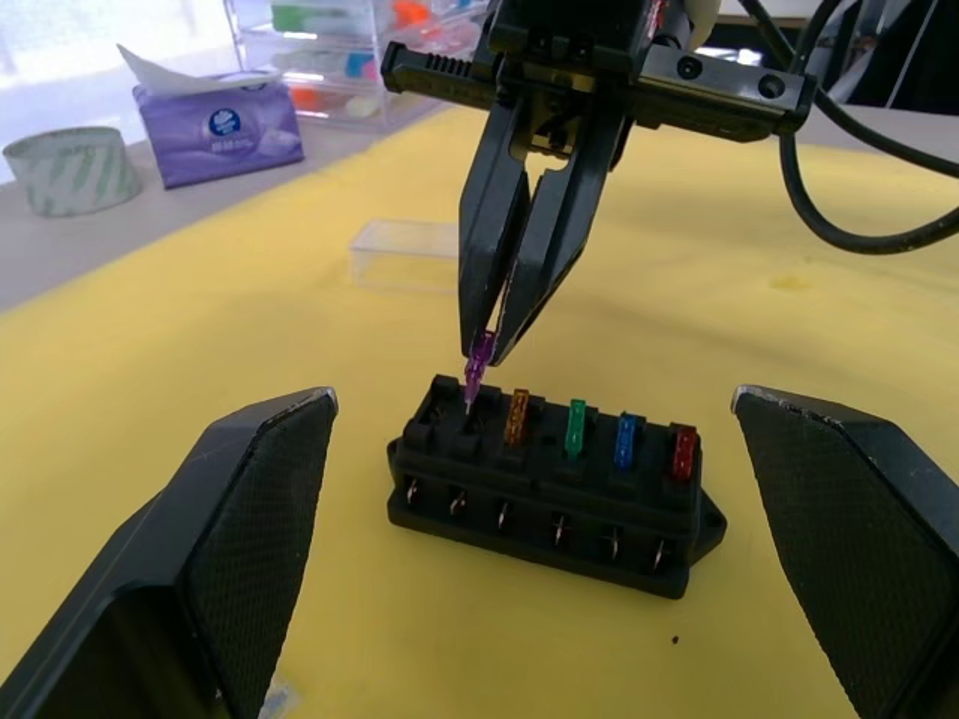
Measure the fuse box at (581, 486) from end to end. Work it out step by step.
Physical span ≈ 10.4 cm
Edge pixels: (399, 437), (726, 525)
Span in the image = √((726 - 399)² + (525 - 437)²) = 339 px
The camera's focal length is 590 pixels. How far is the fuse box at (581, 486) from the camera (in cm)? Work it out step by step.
Distance from the camera = focal length × physical span / span in the image = 590 × 10.4 / 339 = 18.1 cm
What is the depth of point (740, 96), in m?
0.142
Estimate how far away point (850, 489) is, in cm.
7.2
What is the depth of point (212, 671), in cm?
6.2
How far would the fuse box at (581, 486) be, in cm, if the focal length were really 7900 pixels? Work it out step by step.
Distance from the camera = focal length × physical span / span in the image = 7900 × 10.4 / 339 = 242.4 cm
